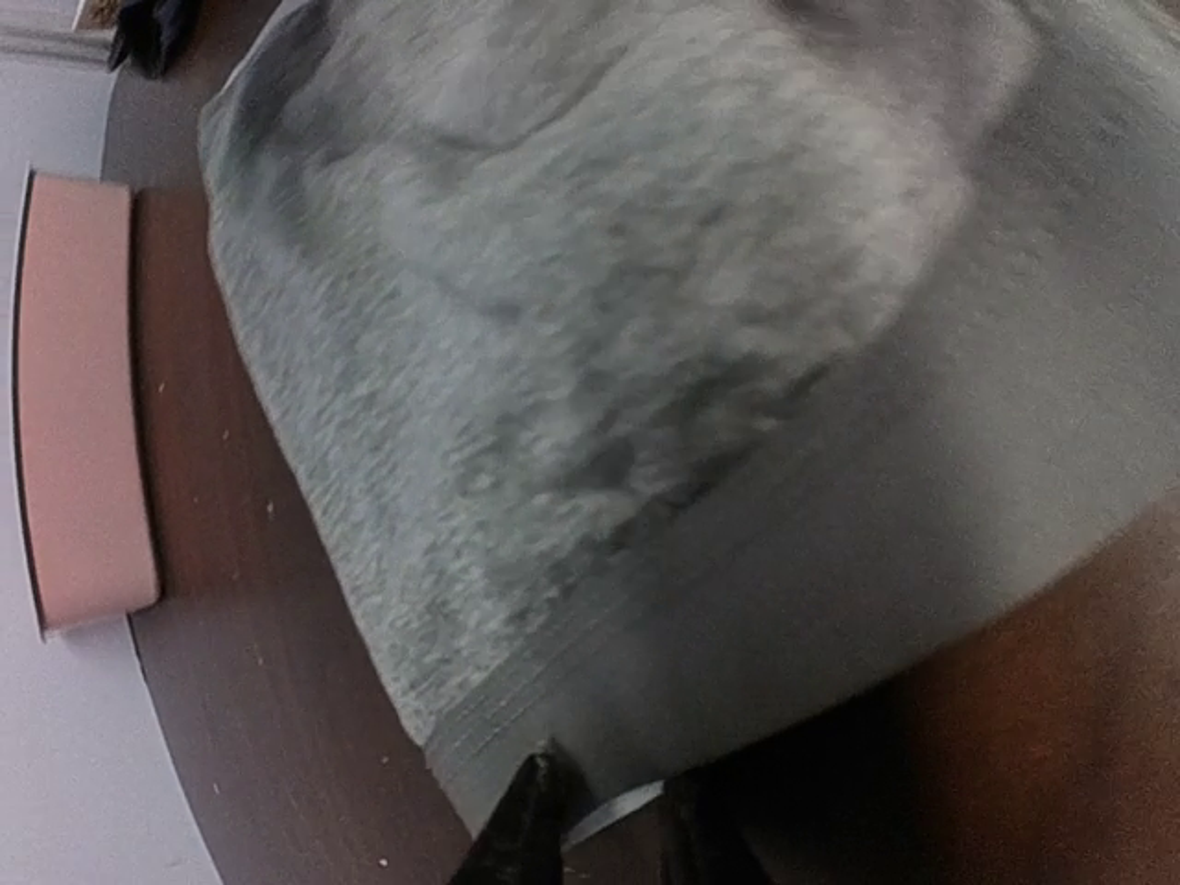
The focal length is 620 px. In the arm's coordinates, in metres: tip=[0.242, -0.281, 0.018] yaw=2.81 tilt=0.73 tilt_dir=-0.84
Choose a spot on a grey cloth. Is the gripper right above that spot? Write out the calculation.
Grey cloth: at (550, 257)
Where the gripper would land: (613, 782)
Gap right in the image: about -0.012 m
Gap up in the image: about 0.084 m
Image right, in the arm's axes = (cos(yaw), sin(yaw)) = (cos(2.81), sin(2.81)) = (-0.946, 0.326)
Image up, in the arm's axes = (-sin(yaw), cos(yaw)) = (-0.326, -0.946)
Move = gap right * image right + gap up * image up = -0.012 * (-0.946, 0.326) + 0.084 * (-0.326, -0.946) = (-0.016, -0.083) m
Goal = tip + move = (0.242, -0.281) + (-0.016, -0.083) = (0.226, -0.364) m
Length of the move = sqrt((-0.016)^2 + (-0.083)^2) = 0.085 m
Lined up (within 0.02 m)? 0.085 >= 0.02, so no
